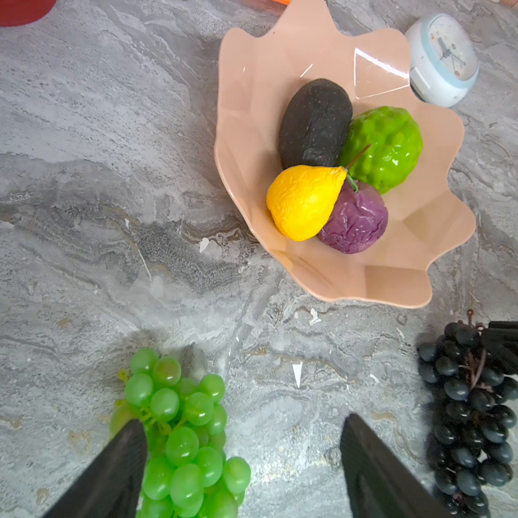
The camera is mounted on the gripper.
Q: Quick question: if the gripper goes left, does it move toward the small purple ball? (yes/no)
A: No
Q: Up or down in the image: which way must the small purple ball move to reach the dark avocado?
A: up
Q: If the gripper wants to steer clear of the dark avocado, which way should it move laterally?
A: left
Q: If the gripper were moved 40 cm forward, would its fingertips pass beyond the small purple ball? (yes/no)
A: Yes
